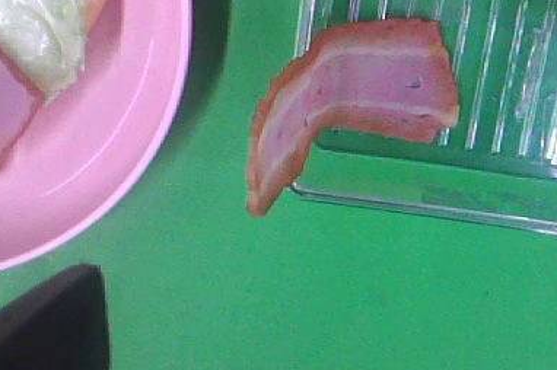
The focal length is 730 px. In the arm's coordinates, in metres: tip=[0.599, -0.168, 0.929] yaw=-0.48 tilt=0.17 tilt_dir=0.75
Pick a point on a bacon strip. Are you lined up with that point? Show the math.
Bacon strip: at (371, 76)
Where the gripper would land: (348, 128)
Offset right in the picture ≈ 0.009 m
Offset up in the picture ≈ 0.020 m
Picture right, in the arm's axes = (cos(yaw), sin(yaw)) = (cos(-0.48), sin(-0.48)) = (0.887, -0.462)
Picture up, in the arm's axes = (-sin(yaw), cos(yaw)) = (0.462, 0.887)
Move = offset right × picture right + offset up × picture up = 0.009 × (0.887, -0.462) + 0.020 × (0.462, 0.887) = (0.017, 0.014) m
Goal = tip + move = (0.599, -0.168) + (0.017, 0.014) = (0.616, -0.154) m
Length of the move = √(0.017² + 0.014²) = 0.022 m
Lined up (within 0.02 m)? 0.022 ≥ 0.02, so no
